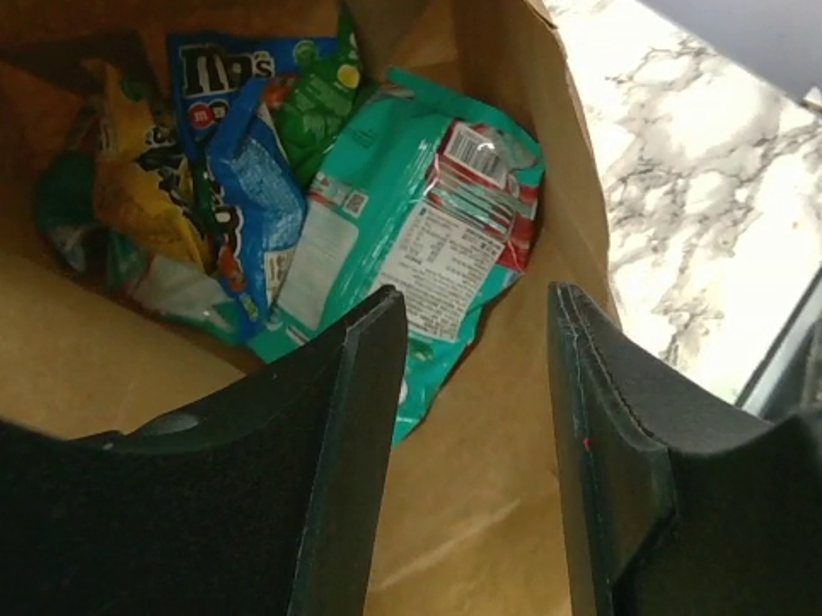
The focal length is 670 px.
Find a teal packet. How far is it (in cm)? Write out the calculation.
Position in the image: (423, 197)
Edges: (309, 190), (488, 301)
Apparent size = sqrt((488 - 309)^2 + (301 - 190)^2) = 211 px
Actual size ≈ 10.8 cm
Distance from the camera = focal length * actual size / apparent size = 670 * 10.8 / 211 = 34.3 cm
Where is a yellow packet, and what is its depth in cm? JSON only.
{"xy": [144, 173], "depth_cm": 32.4}
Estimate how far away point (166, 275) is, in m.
0.319
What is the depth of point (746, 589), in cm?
4.0
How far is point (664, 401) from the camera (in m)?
0.081
